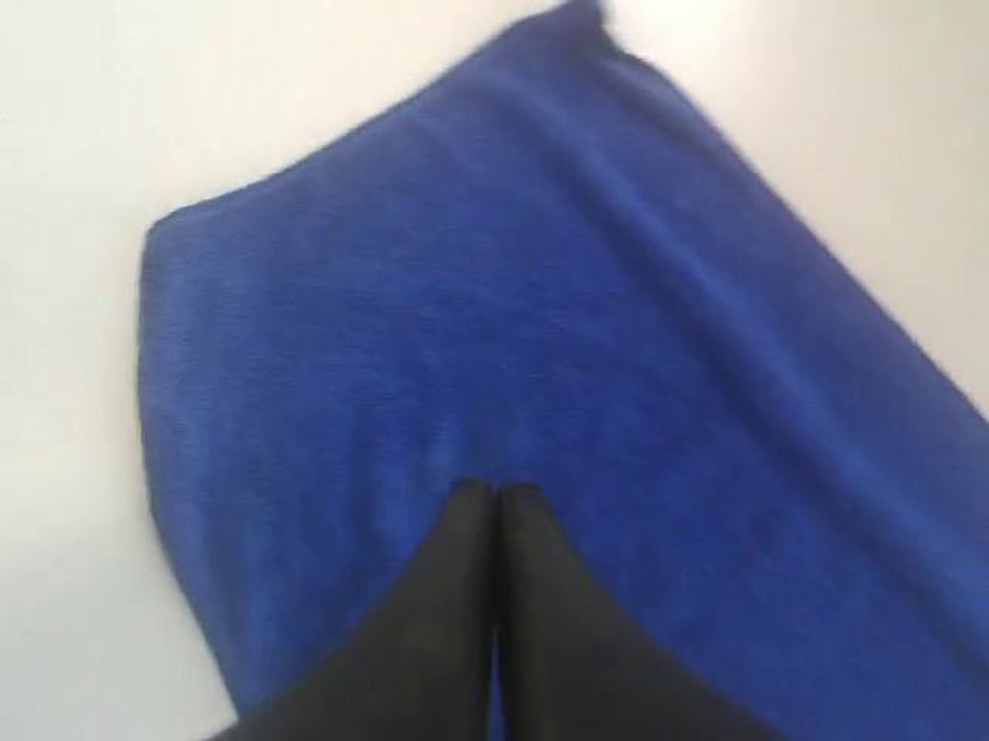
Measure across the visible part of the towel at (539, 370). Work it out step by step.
Real size ≈ 30.5 cm
Edge pixels: (141, 370), (940, 370)
Size in pixels = 940 - 141 = 799 px
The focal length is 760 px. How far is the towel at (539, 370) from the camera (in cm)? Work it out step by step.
Distance from the camera = focal length · real size / size in pixels = 760 · 30.5 / 799 = 29.0 cm
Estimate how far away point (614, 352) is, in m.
0.300
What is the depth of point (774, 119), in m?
0.329
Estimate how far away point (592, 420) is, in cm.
29.1
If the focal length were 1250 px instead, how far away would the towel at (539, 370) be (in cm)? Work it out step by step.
Distance from the camera = focal length · real size / size in pixels = 1250 · 30.5 / 799 = 47.7 cm
